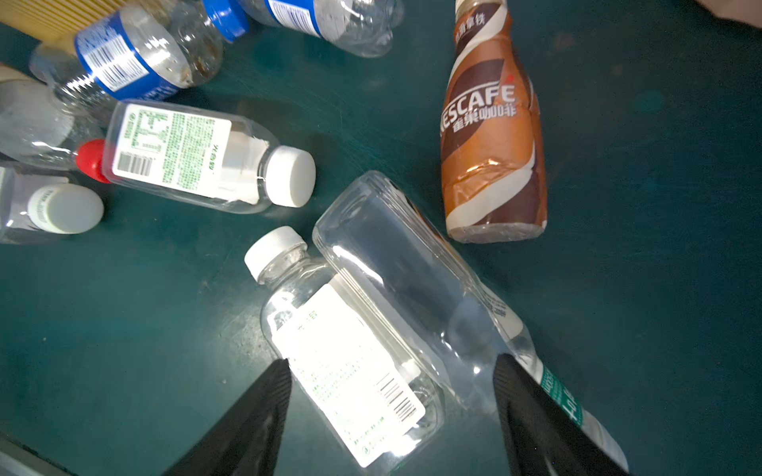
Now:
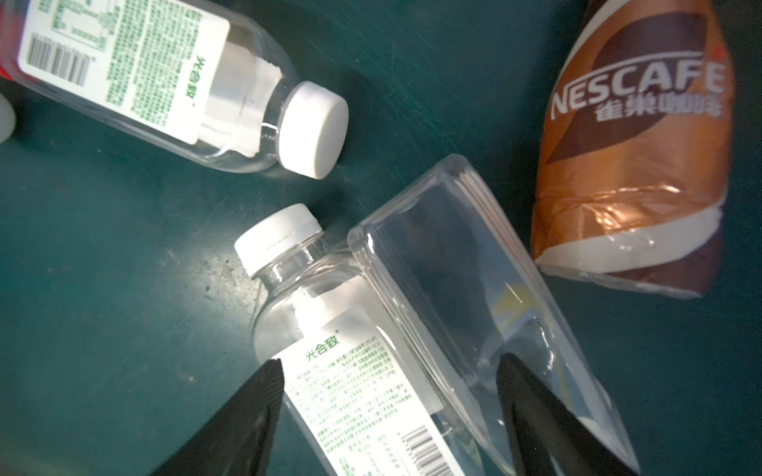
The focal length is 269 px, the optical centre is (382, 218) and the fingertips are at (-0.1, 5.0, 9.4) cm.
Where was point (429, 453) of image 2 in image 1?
[394, 392]
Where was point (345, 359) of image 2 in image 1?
[325, 328]
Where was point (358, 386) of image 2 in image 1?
[337, 348]
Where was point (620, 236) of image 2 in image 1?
[474, 199]
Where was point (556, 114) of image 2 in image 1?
[441, 132]
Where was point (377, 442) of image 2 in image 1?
[355, 388]
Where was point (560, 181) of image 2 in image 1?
[445, 174]
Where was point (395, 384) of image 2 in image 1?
[362, 341]
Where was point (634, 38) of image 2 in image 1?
[465, 80]
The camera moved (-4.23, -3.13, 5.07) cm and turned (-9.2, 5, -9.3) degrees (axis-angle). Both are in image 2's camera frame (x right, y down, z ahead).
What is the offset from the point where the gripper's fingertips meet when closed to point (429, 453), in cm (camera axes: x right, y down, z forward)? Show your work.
In image 1: (394, 392)
Lens distortion: small
Corrected for the turn = (394, 392) rotated by (9.2, -5, 9.3) degrees = (348, 335)
Disparity in y = 335 - 453 = -118 px
Pixels from centre = 335 - 218 = 117 px
Depth = (focal length * move down - pixels from centre * move ahead) / disparity = (269 * (-3.13) - 117 * 5.07) / (-118) = (-841.97 - 593.19) / (-118) = -1435.16 / (-118) = 12.2 cm
Right of the camera: about 2.1 cm
Down from the camera: about 10.0 cm
Offset = (right, down, depth) - fingertips = (2.1, 10.0, 12.2) - (-0.1, 5.0, 9.4) = (2.2, 5.0, 2.8) cm
Between the fingers? no
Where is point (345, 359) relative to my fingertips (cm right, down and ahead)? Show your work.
In image 1: (325, 328)
Lens distortion: small
Corrected for the turn = (325, 328) rotated by (9.2, -5, 9.3) degrees = (290, 270)
Disparity in y = 270 - 359 = -89 px
Pixels from centre = 270 - 218 = 52 px
Depth = (focal length * move down - pixels from centre * move ahead) / disparity = (269 * (-3.13) - 52 * 5.07) / (-89) = (-841.97 - 263.64) / (-89) = -1105.61 / (-89) = 12.4 cm
Right of the camera: about -1.7 cm
Down from the camera: about 6.2 cm
Offset = (right, down, depth) - fingertips = (-1.7, 6.2, 12.4) - (-0.1, 5.0, 9.4) = (-1.6, 1.2, 3.0) cm
Between the fingers? no
